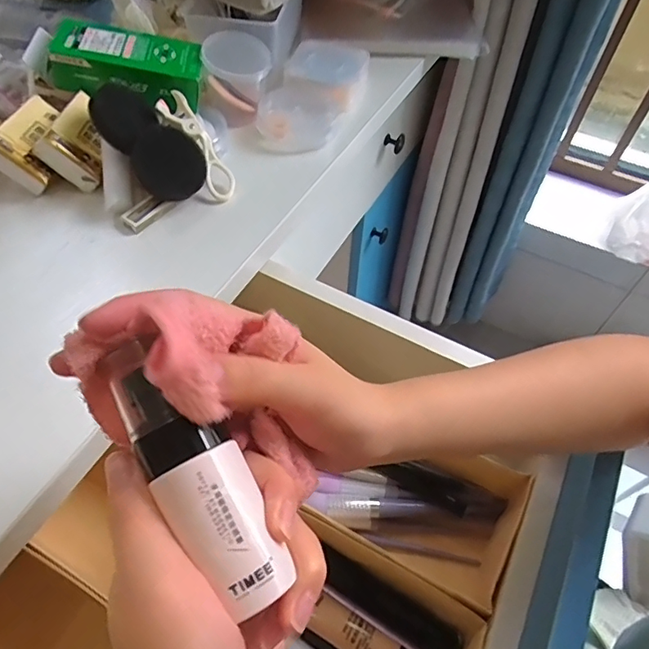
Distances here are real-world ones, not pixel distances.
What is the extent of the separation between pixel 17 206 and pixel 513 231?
829 mm

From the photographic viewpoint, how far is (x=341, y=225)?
68.5 centimetres

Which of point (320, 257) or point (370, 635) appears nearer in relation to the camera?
point (370, 635)

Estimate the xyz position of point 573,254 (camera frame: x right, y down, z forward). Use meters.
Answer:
(0.511, -0.143, 1.025)

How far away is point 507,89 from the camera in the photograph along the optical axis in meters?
0.712

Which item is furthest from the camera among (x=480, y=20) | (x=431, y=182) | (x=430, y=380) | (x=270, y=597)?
(x=431, y=182)

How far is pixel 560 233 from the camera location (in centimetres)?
101.5

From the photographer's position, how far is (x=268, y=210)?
0.461 m

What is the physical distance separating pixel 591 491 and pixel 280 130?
39.7 cm

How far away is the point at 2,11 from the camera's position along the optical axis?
516mm

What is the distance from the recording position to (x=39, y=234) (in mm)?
405

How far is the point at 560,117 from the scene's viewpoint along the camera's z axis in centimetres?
75.1

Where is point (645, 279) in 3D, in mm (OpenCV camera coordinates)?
(640, -89, 996)

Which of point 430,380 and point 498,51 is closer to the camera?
point 430,380

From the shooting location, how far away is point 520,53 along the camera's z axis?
26.54 inches

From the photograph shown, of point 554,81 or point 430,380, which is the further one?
point 554,81

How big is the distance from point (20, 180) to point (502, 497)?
1.626 ft

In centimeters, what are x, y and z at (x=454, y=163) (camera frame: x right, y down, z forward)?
(21.3, -26.2, 81.5)

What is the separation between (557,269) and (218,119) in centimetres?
84.2

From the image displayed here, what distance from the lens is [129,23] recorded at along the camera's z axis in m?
0.473

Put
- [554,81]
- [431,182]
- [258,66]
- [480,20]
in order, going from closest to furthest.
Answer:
[258,66]
[480,20]
[554,81]
[431,182]

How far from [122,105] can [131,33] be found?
10.2 cm

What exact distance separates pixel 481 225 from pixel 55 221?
72.7 centimetres
